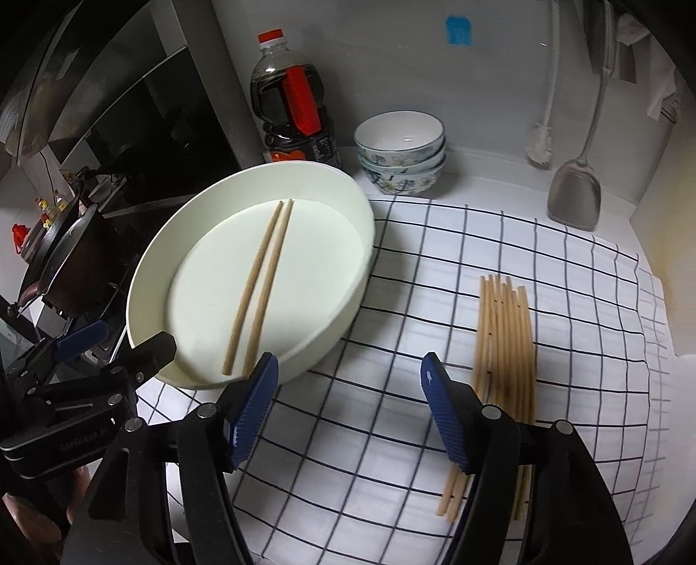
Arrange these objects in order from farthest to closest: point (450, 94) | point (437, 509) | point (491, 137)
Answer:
1. point (491, 137)
2. point (450, 94)
3. point (437, 509)

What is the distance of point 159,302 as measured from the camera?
282 mm

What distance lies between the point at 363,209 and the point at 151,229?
50.5 centimetres

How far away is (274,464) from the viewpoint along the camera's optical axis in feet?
0.65

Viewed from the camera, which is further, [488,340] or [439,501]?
[488,340]

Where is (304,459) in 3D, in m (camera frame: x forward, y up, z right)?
(0.198, -0.141, -0.039)

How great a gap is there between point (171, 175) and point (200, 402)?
461 millimetres

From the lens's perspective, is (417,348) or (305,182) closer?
(417,348)

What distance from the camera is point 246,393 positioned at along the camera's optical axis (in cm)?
8.7

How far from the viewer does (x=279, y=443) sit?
0.681 feet

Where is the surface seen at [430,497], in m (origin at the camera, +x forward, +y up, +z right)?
(0.166, -0.165, 0.066)

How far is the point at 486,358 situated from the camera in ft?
0.72

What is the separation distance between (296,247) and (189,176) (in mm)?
337

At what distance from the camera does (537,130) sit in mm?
257

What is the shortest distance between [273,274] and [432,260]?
17.5 cm

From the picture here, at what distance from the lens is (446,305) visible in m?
0.26

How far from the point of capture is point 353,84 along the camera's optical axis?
0.30 metres

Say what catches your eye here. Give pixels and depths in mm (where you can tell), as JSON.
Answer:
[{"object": "checked cloth", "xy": [391, 456], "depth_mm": 192}, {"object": "brush", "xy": [541, 147], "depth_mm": 268}, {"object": "white deep plate", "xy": [148, 282], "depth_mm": 268}, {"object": "dark sauce bottle", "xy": [291, 104], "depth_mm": 268}, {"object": "metal spatula", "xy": [574, 191]}]
